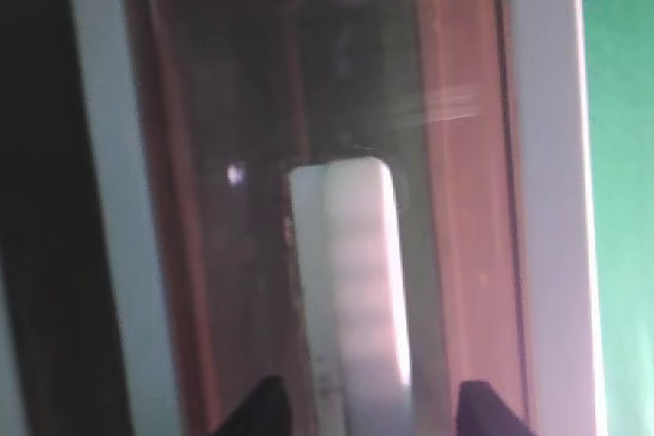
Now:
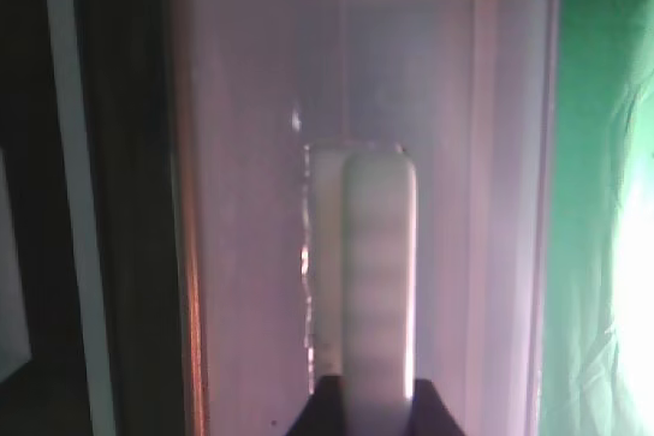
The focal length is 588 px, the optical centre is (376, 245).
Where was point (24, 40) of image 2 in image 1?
out of view
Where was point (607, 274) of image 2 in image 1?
out of view
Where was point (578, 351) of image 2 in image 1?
out of view
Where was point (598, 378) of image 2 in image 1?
out of view
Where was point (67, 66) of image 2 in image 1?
out of view
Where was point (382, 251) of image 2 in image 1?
moved
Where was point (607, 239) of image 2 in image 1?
out of view
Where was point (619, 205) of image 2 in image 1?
out of view
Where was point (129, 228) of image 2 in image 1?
out of view
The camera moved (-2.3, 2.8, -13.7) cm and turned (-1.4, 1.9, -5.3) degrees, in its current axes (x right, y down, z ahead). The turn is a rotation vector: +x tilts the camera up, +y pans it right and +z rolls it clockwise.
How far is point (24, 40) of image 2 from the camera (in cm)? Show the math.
Same point in image 1: out of view, so can't triangulate
Depth by eye ≈ 26.6 cm
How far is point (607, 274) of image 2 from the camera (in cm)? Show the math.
Same point in image 1: out of view, so can't triangulate
Depth by eye ≈ 52.5 cm
